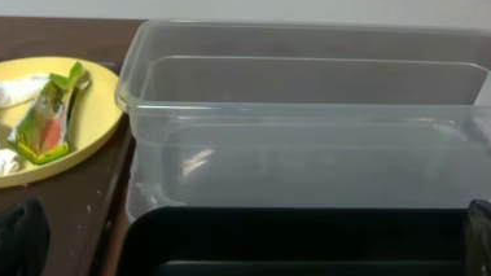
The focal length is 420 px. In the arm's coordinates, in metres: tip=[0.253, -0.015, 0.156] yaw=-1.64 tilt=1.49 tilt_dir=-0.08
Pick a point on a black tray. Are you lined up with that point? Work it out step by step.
Black tray: pixel (236, 263)
Spot straight below the gripper: below the image
Error right in the image ≈ -0.006 m
Error up in the image ≈ 0.115 m
Image right, in the arm's axes = (cos(yaw), sin(yaw)) = (cos(-1.64), sin(-1.64)) = (-0.069, -0.998)
Image up, in the arm's axes = (-sin(yaw), cos(yaw)) = (0.998, -0.069)
Move = error right × image right + error up × image up = -0.006 × (-0.069, -0.998) + 0.115 × (0.998, -0.069) = (0.115, -0.002) m
New position = tip + move = (0.253, -0.015) + (0.115, -0.002) = (0.368, -0.017) m
Distance to move = √(0.115² + (-0.002)²) = 0.115 m
Lined up (within 0.02 m)? 0.115 ≥ 0.02, so no
